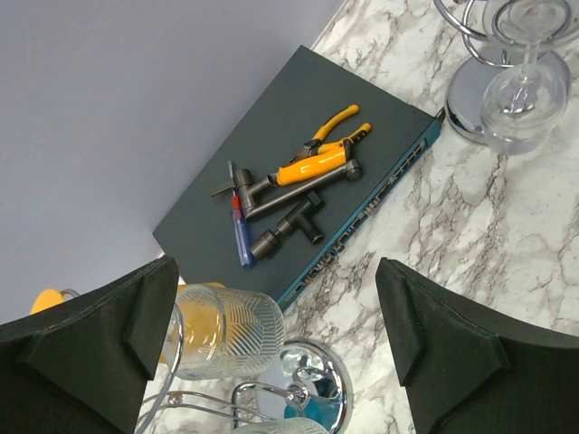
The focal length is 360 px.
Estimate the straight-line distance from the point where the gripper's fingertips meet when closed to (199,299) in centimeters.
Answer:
13.7

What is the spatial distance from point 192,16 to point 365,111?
0.936 ft

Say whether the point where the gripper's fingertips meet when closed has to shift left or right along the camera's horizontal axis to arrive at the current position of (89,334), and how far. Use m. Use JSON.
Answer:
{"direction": "left", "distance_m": 0.041}

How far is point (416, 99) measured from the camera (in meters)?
0.543

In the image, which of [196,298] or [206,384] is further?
[206,384]

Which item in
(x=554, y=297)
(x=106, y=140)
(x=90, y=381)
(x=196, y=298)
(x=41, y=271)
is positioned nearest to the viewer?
(x=90, y=381)

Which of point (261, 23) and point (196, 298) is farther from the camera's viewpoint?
point (261, 23)

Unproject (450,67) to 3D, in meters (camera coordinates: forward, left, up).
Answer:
(0.532, -0.238, 0.233)

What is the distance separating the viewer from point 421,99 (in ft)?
1.770

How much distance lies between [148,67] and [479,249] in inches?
20.35

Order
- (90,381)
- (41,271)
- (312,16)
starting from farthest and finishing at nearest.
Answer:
(312,16), (41,271), (90,381)

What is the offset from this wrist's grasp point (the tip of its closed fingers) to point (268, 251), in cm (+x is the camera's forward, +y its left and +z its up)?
(37.4, 2.9, -2.6)

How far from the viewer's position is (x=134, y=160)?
569mm

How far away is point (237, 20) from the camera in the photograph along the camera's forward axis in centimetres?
55.0

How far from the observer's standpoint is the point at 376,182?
0.493 m

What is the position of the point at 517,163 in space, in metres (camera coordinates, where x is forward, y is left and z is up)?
(0.457, -0.294, 0.076)

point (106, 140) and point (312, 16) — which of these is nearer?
point (106, 140)

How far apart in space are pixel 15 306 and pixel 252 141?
473 millimetres

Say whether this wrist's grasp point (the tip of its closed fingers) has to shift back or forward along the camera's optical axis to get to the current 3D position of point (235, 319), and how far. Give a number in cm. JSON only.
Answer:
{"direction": "forward", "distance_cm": 12.3}

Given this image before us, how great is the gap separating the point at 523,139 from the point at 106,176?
55.9 cm

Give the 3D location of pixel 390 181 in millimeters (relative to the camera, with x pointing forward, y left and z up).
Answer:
(507, -140, 57)

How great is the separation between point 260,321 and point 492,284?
31.2cm

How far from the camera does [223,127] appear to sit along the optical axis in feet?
2.123

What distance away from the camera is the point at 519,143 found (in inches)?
13.86

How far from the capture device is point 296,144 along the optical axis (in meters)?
0.569

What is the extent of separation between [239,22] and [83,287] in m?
0.531

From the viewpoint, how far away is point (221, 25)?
1.764 feet
